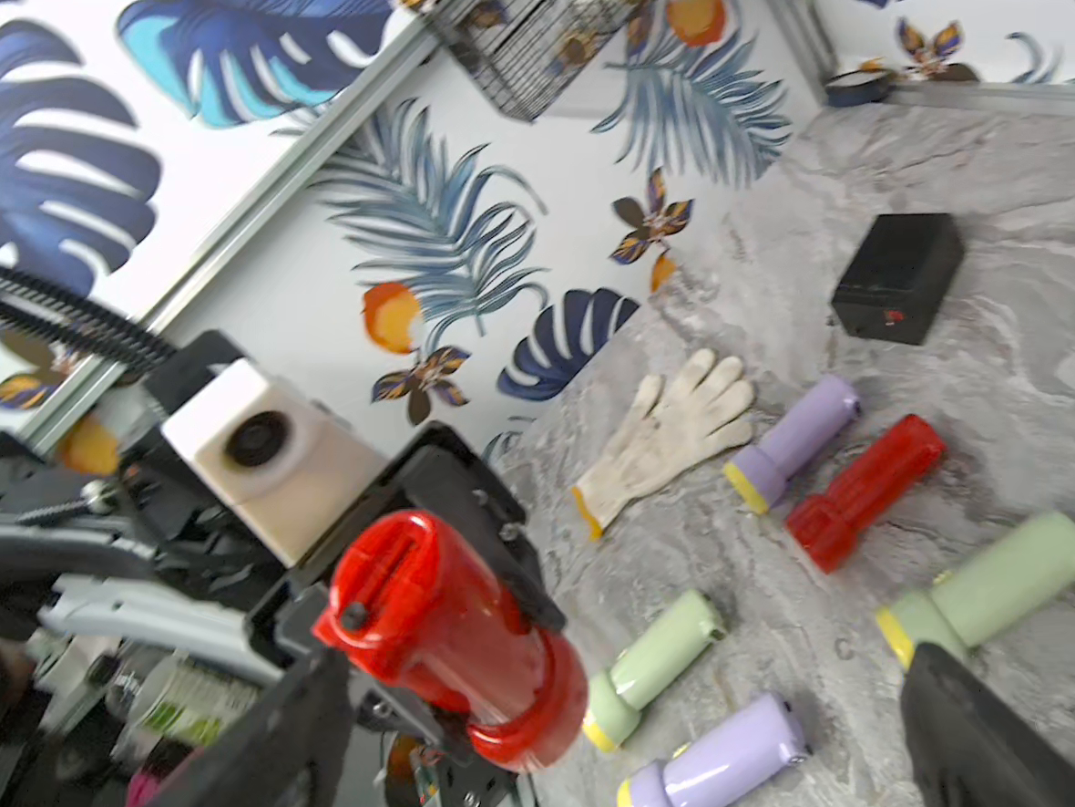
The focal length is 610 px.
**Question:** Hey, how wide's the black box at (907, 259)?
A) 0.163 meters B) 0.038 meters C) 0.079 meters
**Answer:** C

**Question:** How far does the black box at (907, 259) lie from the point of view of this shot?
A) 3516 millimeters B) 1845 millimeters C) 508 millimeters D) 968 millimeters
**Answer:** C

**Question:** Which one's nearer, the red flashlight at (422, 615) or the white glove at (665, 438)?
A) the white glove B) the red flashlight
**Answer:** B

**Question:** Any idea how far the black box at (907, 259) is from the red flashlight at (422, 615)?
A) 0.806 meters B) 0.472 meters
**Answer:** B

